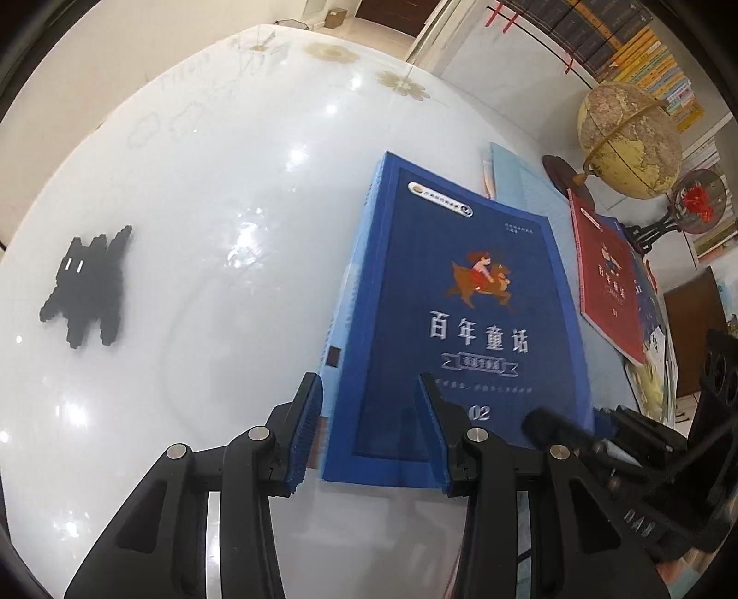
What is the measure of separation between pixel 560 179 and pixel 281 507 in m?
0.499

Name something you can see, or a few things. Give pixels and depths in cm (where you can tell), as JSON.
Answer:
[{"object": "black cat-shaped sticker", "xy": [88, 285]}, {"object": "blue book", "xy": [466, 323], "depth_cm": 15.1}, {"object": "globe", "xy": [628, 142]}]

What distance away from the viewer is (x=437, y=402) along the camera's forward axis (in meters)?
0.093

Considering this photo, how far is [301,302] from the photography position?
5.72 inches

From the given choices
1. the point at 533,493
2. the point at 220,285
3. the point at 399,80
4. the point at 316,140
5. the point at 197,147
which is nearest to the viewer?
the point at 533,493

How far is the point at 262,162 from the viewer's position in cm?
16.7

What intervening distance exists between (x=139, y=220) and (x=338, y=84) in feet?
0.794

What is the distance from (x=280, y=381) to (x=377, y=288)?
0.068 metres

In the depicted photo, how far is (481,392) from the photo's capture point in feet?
0.437

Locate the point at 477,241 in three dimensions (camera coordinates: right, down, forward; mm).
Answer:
(76, -45, 179)

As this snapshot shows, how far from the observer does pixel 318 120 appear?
20.0 centimetres

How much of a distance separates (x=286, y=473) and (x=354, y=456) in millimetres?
59

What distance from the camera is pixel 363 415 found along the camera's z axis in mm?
118

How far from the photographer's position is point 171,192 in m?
0.138

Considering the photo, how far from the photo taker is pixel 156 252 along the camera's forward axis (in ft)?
0.409

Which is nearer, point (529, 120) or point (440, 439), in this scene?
point (440, 439)

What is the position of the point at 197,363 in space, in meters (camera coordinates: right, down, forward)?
(-0.081, 0.027, 0.117)

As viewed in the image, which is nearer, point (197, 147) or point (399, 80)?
point (197, 147)
